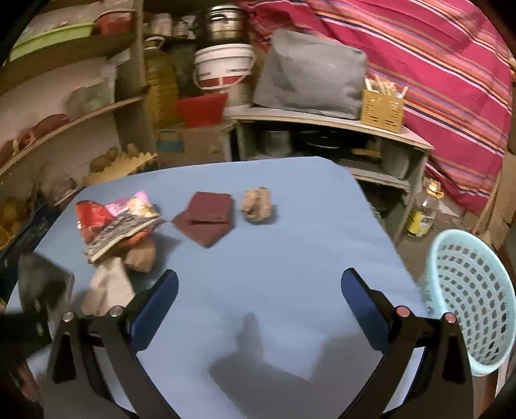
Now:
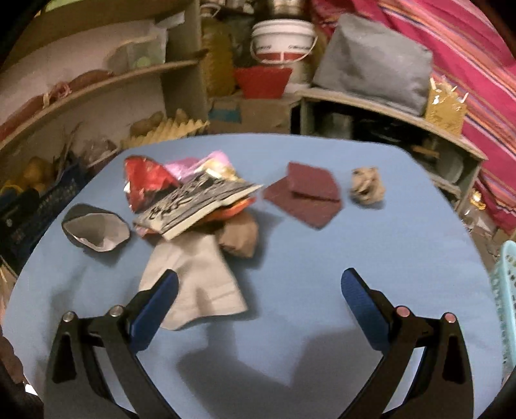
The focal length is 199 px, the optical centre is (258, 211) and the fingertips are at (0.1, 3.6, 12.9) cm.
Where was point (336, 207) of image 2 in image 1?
[226, 227]
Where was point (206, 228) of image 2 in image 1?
[119, 254]
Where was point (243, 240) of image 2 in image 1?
[140, 260]
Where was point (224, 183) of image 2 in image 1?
[132, 220]
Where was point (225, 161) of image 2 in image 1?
[144, 199]
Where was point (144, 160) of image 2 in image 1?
[90, 203]
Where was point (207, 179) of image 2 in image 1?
[124, 217]
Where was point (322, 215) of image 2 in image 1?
[212, 235]
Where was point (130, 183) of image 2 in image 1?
[81, 222]
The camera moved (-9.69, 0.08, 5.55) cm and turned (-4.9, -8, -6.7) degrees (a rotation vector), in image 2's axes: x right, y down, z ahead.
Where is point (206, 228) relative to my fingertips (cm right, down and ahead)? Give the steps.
In image 1: (119, 254)
Lens distortion: too large to triangulate
Estimated depth ≈ 15.4 cm
Right of the camera = (x − centre x) × depth / focal length = (206 − 258) × 15.4 / 199 = -4.0 cm
Down from the camera = (y − centre y) × depth / focal length = (228 − 211) × 15.4 / 199 = 1.3 cm
From the fingertips = (right, down, depth) − fingertips = (-4.0, 1.3, 15.4) − (0.1, 3.6, 12.9) = (-4.1, -2.3, 2.5) cm
Between the fingers? no
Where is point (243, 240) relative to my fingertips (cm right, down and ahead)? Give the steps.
In image 1: (140, 260)
Lens distortion: too large to triangulate
Estimated depth ≈ 15.4 cm
Right of the camera = (x − centre x) × depth / focal length = (243 − 258) × 15.4 / 199 = -1.2 cm
Down from the camera = (y − centre y) × depth / focal length = (240 − 211) × 15.4 / 199 = 2.2 cm
From the fingertips = (right, down, depth) − fingertips = (-1.2, 2.2, 15.4) − (0.1, 3.6, 12.9) = (-1.3, -1.4, 2.5) cm
Between the fingers? no
